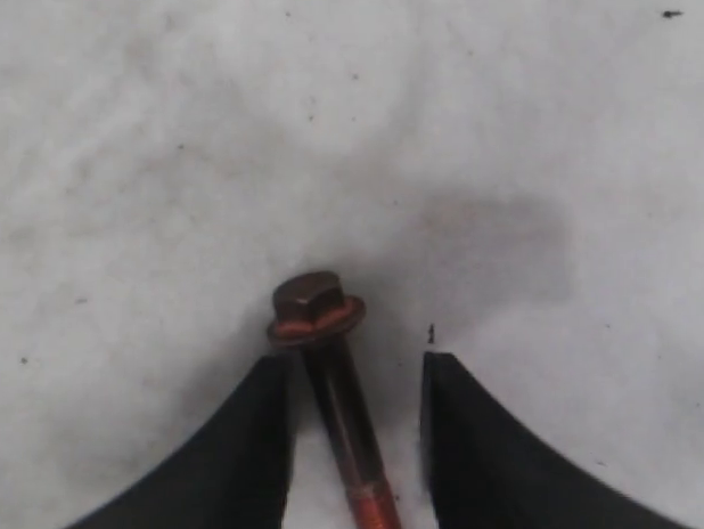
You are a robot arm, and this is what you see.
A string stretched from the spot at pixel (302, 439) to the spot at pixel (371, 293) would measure 3.4 cm.
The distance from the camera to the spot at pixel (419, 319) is 12.2 cm.
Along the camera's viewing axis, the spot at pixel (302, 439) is 12.0 cm out.
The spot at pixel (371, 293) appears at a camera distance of 11.8 cm.
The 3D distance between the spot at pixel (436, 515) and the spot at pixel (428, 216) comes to 5.8 cm.
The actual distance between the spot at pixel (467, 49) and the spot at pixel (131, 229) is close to 7.6 cm.
